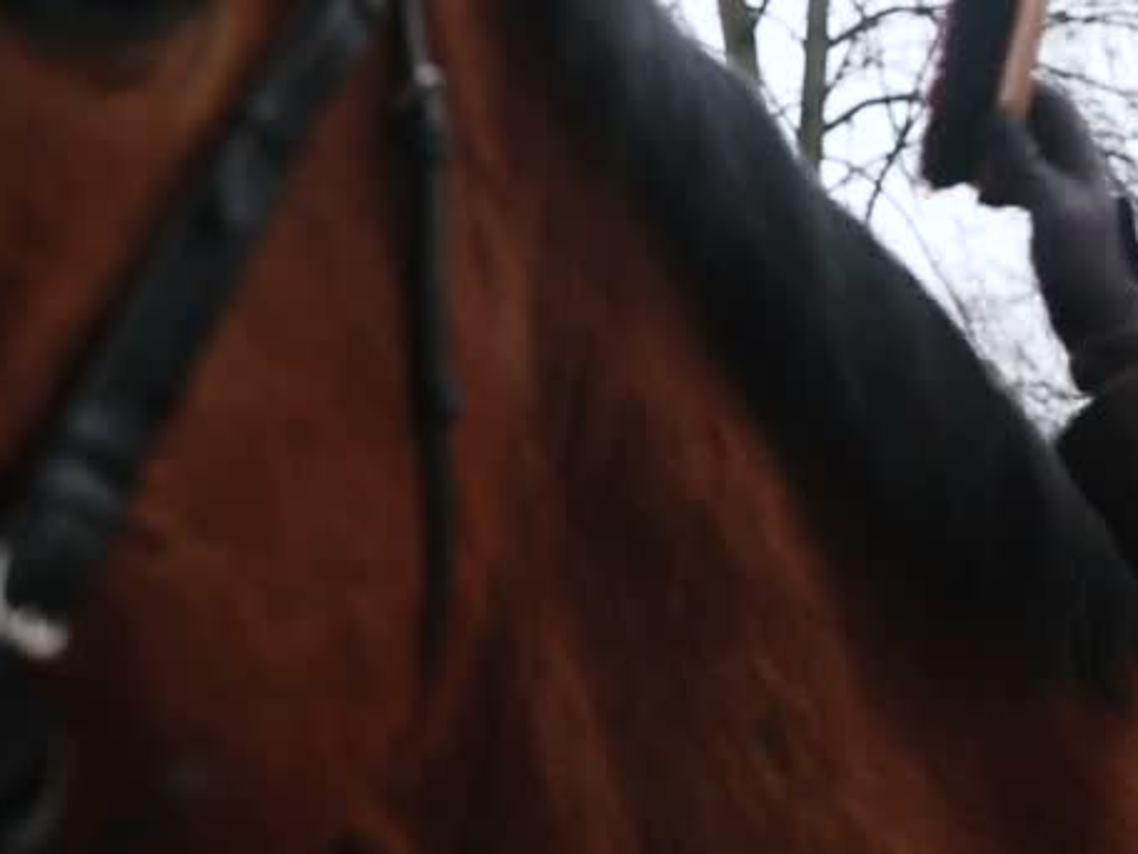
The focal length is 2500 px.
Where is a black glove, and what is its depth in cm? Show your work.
Pixel: (1076, 238)
Endpoints: (1039, 83), (1126, 368)
Apparent size = √((1126 - 1039)² + (368 - 83)²) = 298 px
Actual size ≈ 17.9 cm
Depth = focal length × actual size / apparent size = 2500 × 17.9 / 298 = 150.2 cm
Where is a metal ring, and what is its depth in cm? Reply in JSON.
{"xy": [8, 615], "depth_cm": 107.7}
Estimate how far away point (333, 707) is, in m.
1.171
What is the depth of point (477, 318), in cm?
123.3
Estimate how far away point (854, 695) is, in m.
1.414
